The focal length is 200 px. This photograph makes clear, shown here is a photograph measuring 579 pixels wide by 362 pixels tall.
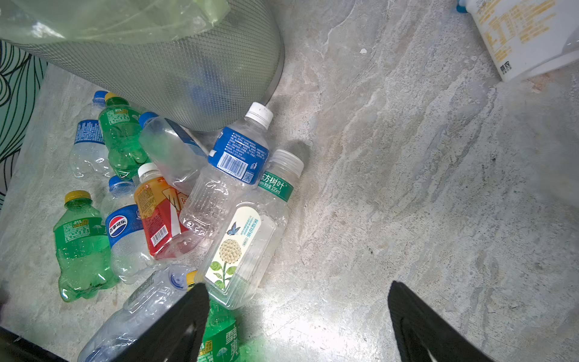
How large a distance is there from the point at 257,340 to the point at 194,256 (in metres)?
0.13

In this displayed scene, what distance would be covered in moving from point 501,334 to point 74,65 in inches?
16.69

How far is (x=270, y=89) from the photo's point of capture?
0.29 meters

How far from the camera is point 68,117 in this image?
0.46 metres

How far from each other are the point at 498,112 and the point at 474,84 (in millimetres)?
37

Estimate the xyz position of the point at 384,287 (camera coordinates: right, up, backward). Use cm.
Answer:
(9.0, -10.6, -21.3)

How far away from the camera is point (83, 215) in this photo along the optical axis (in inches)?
11.79

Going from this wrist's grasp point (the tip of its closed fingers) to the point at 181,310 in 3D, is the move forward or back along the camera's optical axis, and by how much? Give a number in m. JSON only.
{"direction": "back", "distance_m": 0.020}

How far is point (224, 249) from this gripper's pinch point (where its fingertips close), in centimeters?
13.7

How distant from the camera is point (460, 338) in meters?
0.06

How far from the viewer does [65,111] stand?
0.47 m

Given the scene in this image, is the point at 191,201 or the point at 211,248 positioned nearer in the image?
the point at 211,248

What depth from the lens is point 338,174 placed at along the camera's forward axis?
25.0 centimetres

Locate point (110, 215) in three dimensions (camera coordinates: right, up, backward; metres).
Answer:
(-0.253, -0.048, -0.276)

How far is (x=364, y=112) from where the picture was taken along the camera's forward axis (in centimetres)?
25.5

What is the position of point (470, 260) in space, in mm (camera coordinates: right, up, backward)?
(166, -74, -196)

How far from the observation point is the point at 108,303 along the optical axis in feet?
1.05

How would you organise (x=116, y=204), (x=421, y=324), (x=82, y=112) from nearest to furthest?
(x=421, y=324) < (x=116, y=204) < (x=82, y=112)

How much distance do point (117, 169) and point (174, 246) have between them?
15.8 centimetres

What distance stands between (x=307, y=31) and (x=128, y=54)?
0.23m

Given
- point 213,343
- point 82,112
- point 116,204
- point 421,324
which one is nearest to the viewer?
point 421,324

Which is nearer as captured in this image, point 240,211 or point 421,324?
point 421,324

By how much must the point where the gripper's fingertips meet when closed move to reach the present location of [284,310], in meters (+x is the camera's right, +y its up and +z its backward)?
(-0.014, -0.095, -0.144)

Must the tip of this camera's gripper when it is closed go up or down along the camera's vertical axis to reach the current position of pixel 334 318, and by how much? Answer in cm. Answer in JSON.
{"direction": "down", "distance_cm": 9.2}

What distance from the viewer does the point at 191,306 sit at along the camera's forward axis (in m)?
0.08

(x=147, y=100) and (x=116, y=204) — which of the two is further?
(x=116, y=204)

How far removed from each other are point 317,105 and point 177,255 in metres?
0.27
